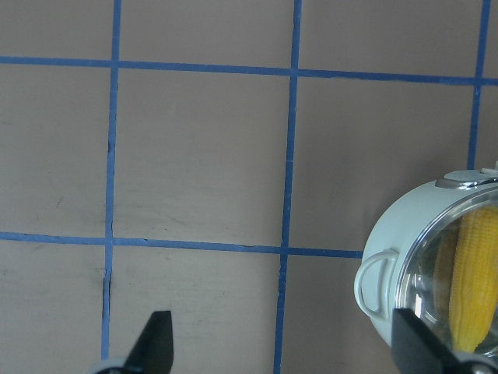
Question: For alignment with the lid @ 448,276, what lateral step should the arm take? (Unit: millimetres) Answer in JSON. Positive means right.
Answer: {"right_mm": 234}

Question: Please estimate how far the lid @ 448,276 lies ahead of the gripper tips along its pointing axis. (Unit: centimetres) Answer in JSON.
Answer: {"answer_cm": 28.0}

